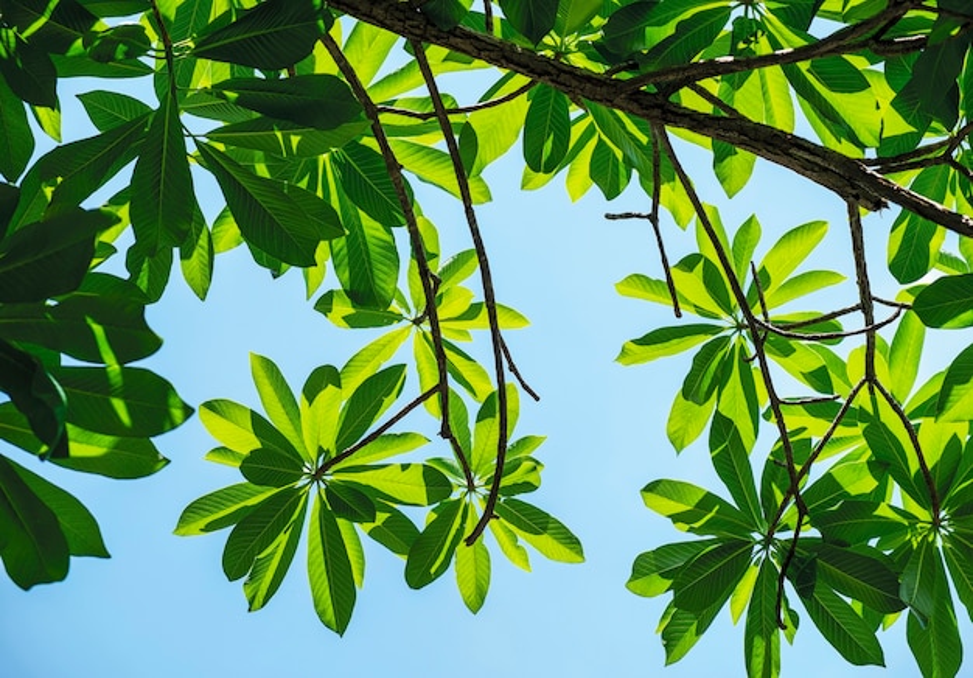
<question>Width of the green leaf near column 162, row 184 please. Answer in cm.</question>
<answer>7cm</answer>
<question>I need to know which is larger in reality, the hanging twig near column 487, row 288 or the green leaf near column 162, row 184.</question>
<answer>The hanging twig</answer>
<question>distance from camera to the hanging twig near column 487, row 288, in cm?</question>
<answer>226cm</answer>
